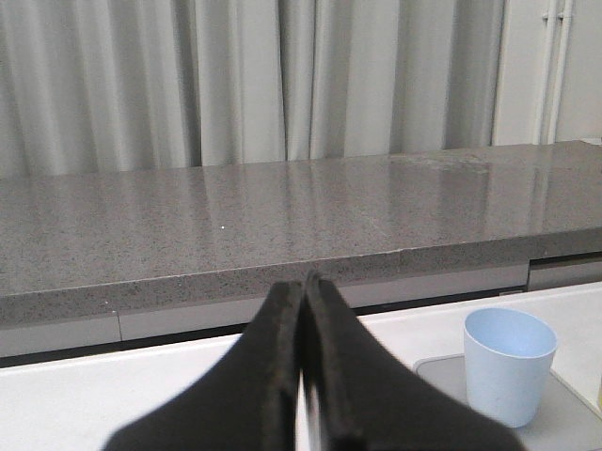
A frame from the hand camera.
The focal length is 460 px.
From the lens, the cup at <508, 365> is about 38.0 centimetres away.
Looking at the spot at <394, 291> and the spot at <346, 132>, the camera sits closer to the spot at <394, 291>.
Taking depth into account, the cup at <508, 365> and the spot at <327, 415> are 36.7 centimetres apart.
